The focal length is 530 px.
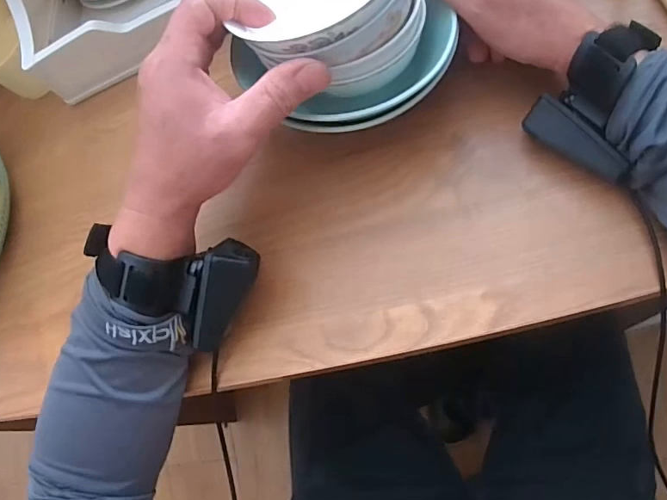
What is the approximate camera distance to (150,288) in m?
0.29

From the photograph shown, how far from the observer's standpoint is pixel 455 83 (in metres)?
0.36

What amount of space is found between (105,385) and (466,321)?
0.746ft

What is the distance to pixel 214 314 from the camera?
31.9cm

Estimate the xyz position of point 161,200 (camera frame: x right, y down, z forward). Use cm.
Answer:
(-9.2, -2.8, 27.5)

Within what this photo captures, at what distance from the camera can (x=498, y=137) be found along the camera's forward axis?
0.34 m

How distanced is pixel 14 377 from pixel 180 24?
1.132 ft

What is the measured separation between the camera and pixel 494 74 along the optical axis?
35.4 cm

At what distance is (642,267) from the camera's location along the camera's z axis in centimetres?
29.4

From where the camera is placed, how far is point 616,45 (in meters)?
0.25

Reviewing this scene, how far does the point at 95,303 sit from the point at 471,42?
300mm

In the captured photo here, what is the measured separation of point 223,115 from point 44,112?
34.3 cm

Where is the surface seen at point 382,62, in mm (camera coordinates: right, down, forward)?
(30, -108, 291)

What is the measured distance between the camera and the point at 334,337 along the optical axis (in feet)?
1.10

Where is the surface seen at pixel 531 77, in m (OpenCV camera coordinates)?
(0.142, -0.123, 0.343)

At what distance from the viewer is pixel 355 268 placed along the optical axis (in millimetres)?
345
